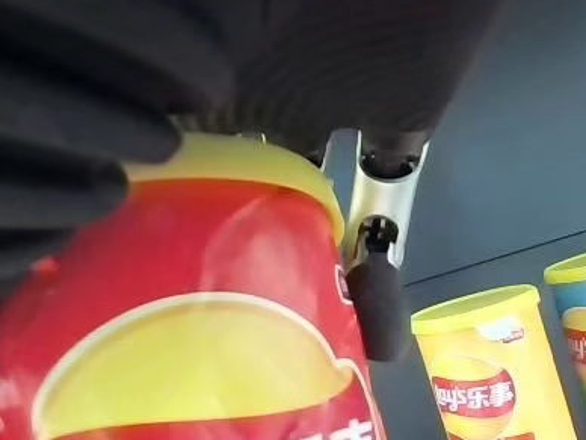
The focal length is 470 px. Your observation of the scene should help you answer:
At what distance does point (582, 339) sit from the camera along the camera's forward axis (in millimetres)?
232

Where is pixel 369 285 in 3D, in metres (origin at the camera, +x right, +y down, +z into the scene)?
(0.019, 0.016, 0.115)

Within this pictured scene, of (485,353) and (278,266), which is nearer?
(278,266)

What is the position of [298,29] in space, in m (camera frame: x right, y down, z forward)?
(0.001, -0.024, 0.066)

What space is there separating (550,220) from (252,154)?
0.425m

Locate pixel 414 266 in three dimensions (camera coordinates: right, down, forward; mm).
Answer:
(116, 46, 458)

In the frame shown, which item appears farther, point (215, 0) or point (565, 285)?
point (565, 285)

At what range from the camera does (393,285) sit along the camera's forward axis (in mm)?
118

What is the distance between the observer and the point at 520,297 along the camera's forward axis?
22.0cm

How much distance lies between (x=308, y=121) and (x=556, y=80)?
428 mm

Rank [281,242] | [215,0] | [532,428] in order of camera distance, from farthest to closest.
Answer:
[532,428], [281,242], [215,0]

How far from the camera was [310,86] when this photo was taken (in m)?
0.075

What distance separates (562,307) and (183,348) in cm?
23.1

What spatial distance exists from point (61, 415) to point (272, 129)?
5.6cm

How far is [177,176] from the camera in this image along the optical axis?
0.077 m

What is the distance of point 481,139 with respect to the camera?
0.450 metres

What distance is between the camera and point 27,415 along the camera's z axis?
64 millimetres

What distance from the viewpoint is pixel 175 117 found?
7.2 cm

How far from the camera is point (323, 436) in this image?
0.223ft

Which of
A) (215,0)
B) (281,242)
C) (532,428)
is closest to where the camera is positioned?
(215,0)

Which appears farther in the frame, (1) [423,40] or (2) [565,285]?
(2) [565,285]

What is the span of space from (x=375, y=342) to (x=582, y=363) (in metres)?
0.181
